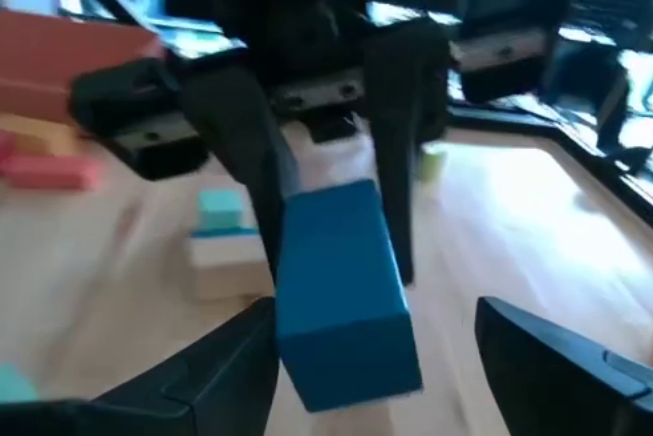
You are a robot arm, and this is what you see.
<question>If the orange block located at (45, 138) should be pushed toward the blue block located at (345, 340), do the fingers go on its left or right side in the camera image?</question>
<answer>left</answer>
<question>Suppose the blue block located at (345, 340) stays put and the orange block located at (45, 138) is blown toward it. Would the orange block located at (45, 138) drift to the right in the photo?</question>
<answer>yes</answer>
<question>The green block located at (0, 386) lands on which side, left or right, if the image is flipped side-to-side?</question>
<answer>right</answer>
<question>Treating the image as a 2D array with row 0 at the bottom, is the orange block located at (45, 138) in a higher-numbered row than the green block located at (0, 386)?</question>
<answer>yes</answer>
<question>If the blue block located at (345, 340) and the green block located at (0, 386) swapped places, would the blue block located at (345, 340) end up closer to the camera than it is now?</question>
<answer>no</answer>
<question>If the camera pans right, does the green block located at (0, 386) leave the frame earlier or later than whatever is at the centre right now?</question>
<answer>earlier</answer>
